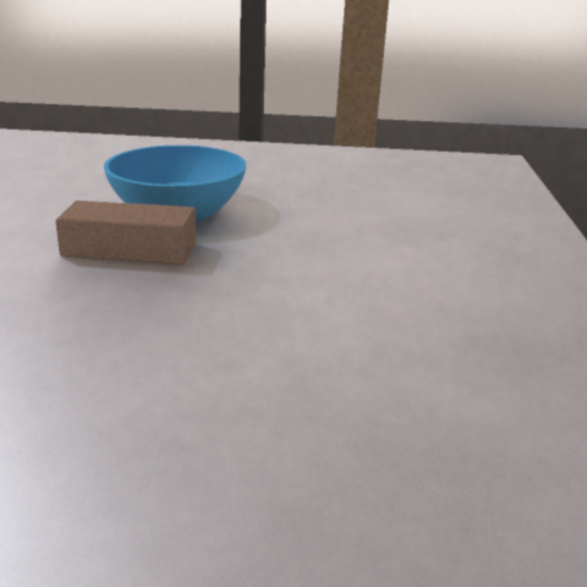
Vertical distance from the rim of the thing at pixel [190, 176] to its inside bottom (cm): 2.0
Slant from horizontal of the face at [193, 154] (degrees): 74
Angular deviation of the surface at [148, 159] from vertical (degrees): 21
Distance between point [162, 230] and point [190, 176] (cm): 11.2
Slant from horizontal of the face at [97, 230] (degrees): 90
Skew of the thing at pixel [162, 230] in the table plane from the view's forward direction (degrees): 87
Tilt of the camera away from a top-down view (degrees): 63
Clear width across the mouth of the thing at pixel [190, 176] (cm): 7.7
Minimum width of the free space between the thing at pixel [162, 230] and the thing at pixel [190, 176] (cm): 1.3
